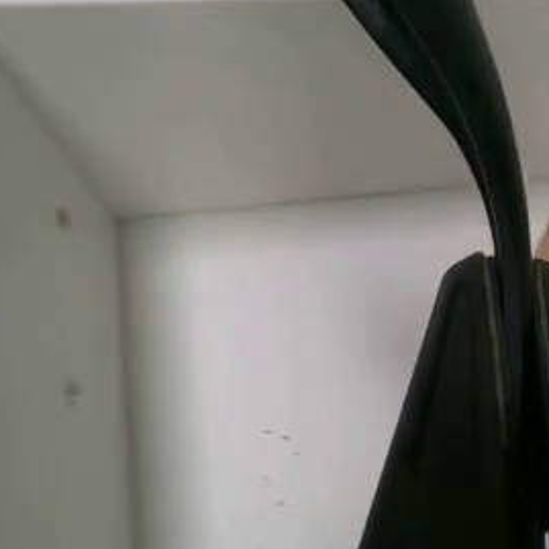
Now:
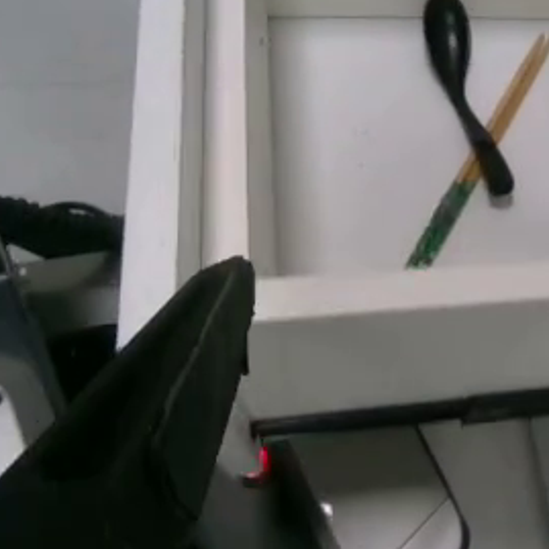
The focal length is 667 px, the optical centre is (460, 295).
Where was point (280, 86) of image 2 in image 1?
[136, 349]
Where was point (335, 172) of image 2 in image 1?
[236, 519]
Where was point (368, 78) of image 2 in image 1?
[282, 326]
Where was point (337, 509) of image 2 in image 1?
out of view
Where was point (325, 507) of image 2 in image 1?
out of view
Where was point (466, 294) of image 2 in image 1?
out of view
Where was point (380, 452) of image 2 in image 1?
out of view
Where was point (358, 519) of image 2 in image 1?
out of view
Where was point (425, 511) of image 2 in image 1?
out of view
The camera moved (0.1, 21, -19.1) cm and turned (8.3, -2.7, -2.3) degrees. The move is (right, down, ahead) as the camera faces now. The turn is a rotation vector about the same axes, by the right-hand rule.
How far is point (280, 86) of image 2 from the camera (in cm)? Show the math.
Match in image 1: (136, 349)
Lens distortion: small
Corrected for the turn = (136, 349) rotated by (-8.3, 2.7, 2.3) degrees = (164, 433)
Disparity in y = 433 - 86 = 347 px
Pixels from centre = 433 - 295 = 138 px
Depth = (focal length * move down - pixels from centre * move ahead) / disparity = (667 * 21 - 138 * (-19.1)) / 347 = (14007 - (-2635.8)) / 347 = 16642.8 / 347 = 48.0 cm
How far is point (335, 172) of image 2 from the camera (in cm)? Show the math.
Match in image 1: (236, 519)
Lens distortion: small
Corrected for the turn = (236, 519) rotated by (-8.3, 2.7, 2.3) degrees = (247, 619)
Disparity in y = 619 - 172 = 447 px
Pixels from centre = 619 - 295 = 324 px
Depth = (focal length * move down - pixels from centre * move ahead) / disparity = (667 * 21 - 324 * (-19.1)) / 447 = (14007 - (-6188.4)) / 447 = 20195.4 / 447 = 45.2 cm
